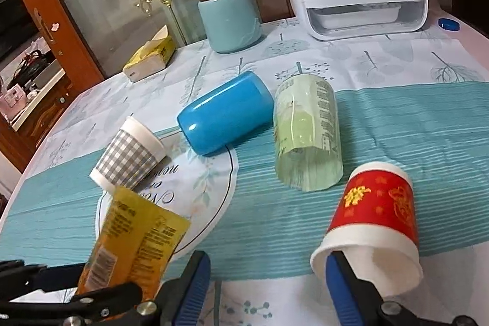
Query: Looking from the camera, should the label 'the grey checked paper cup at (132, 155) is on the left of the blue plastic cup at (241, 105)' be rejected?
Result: No.
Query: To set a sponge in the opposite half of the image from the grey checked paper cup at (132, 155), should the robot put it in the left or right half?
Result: Right.
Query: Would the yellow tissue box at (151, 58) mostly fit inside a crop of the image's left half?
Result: Yes.
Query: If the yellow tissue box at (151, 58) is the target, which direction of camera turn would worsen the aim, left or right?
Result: Right.
